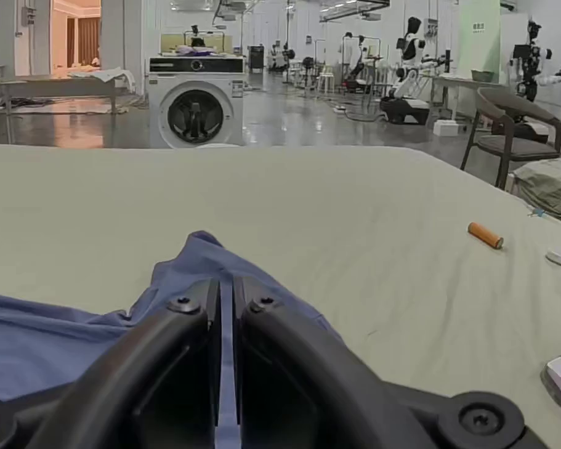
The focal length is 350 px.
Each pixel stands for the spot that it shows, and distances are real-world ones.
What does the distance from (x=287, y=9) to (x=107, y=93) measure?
664.5cm

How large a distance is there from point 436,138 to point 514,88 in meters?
1.201

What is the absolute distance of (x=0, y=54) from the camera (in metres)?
4.462

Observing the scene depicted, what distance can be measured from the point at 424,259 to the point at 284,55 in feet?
25.677

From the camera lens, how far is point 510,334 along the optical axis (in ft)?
1.207

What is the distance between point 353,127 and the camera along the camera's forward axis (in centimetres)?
448.9

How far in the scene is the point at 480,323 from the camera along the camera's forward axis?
392 mm

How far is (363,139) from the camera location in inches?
150.30

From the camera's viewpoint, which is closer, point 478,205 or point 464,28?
point 478,205

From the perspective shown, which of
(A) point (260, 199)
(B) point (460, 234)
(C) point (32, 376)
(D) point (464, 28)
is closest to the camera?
(C) point (32, 376)

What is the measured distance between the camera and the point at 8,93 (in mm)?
1645

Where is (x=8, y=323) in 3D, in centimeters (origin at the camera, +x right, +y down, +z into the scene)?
(-29.3, 13.3, 31.1)

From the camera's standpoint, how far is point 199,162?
89.7 cm

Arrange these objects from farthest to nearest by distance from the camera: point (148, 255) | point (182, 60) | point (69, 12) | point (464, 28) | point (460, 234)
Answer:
point (69, 12) > point (464, 28) > point (182, 60) > point (460, 234) > point (148, 255)

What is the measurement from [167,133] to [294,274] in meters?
1.813

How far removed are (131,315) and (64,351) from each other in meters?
0.085

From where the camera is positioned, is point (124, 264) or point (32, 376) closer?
point (32, 376)

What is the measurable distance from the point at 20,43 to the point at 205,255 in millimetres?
7135

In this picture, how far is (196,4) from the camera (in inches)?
263.02

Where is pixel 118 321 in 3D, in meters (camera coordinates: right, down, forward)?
(-0.165, 0.111, 0.343)

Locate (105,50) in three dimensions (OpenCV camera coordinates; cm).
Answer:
(-342.2, -327.0, 561.8)

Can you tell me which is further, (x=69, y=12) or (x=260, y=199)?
(x=69, y=12)

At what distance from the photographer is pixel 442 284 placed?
1.529 feet
